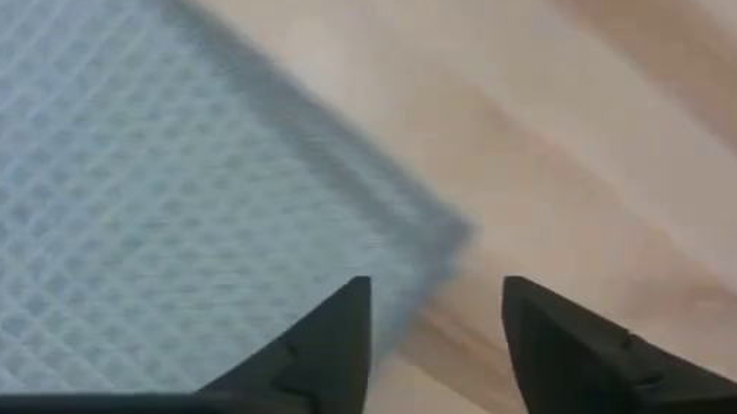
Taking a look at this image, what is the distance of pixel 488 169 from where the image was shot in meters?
0.16

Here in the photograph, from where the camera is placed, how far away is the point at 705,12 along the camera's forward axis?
0.574ft

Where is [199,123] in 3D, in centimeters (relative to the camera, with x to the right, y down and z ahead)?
(-5.1, -2.5, 14.6)

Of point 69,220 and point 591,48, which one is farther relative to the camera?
point 591,48

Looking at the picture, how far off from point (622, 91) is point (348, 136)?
0.10 metres

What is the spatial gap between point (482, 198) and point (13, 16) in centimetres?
15.1

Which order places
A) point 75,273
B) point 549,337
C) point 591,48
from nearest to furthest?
point 549,337, point 75,273, point 591,48

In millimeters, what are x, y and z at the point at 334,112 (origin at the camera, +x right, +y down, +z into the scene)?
(-11, -30, 152)

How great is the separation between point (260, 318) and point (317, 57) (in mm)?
84

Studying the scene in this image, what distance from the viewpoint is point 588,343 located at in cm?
6.9

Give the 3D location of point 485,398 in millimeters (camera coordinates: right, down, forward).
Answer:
(39, 63, 154)

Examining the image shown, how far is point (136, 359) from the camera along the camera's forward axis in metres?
0.14

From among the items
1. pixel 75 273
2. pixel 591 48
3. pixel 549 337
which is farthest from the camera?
pixel 591 48

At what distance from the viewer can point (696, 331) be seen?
0.17 m

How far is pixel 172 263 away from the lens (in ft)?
0.47

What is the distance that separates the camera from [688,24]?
174mm

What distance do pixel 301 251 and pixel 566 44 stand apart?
0.12 metres

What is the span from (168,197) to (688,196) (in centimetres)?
18.0

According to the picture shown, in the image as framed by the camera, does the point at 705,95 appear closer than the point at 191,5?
No

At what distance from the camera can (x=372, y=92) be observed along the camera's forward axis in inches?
6.08

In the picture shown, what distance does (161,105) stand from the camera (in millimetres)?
144

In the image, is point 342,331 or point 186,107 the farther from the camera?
point 186,107

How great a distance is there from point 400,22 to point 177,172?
3.39 inches
